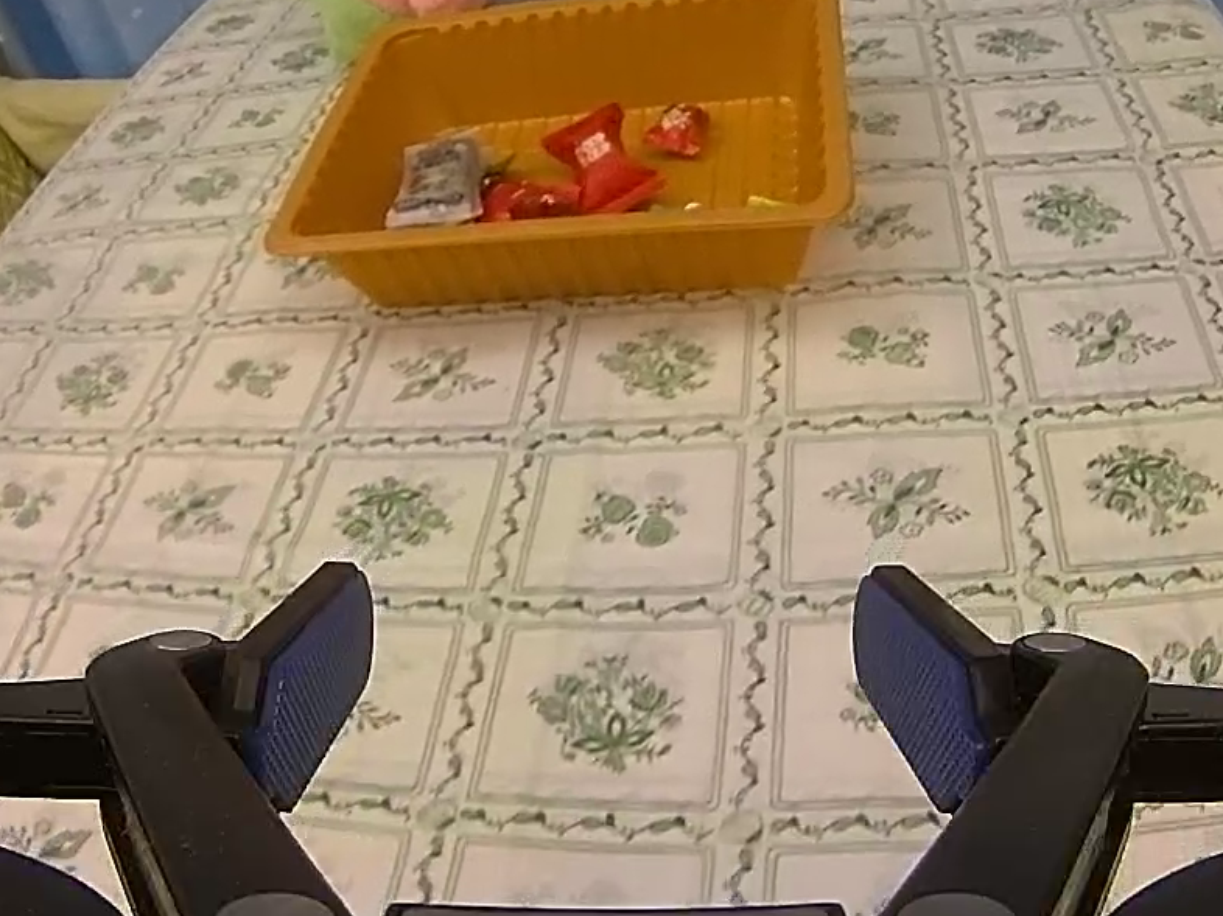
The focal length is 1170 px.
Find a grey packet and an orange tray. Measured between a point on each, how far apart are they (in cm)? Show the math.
Grey packet: pixel (434, 182), depth ≈ 56.2 cm
Orange tray: pixel (553, 276), depth ≈ 53.6 cm
Gap across the image ≈ 7.5 cm
Depth gap = 56.2 − 53.6 = 2.6 cm
Distance = √(gap across the image² + depth gap²) = √(7.5² + 2.6²) = 7.9 cm
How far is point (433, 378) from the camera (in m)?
0.526
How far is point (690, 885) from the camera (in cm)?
32.1
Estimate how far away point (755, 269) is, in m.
0.522
